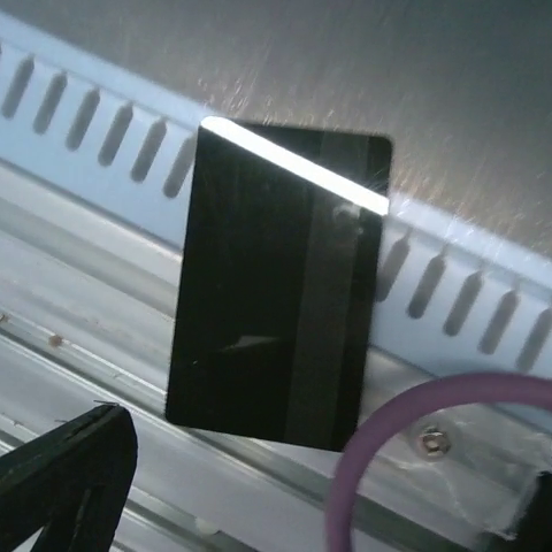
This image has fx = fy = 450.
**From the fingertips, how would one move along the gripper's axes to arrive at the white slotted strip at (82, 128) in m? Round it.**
0.08 m left / 0.05 m up / 0.06 m forward

